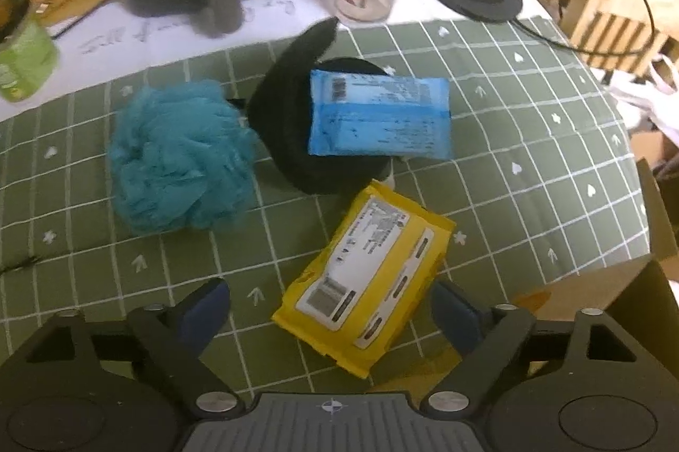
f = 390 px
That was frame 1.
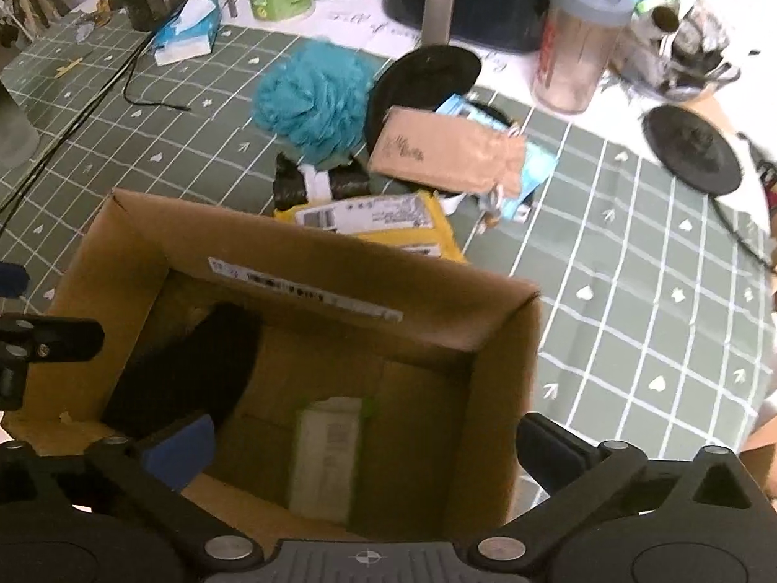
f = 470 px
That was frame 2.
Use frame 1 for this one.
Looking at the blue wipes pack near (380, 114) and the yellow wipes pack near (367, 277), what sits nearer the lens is the yellow wipes pack.
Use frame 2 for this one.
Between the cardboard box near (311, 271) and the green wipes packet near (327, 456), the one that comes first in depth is the cardboard box.
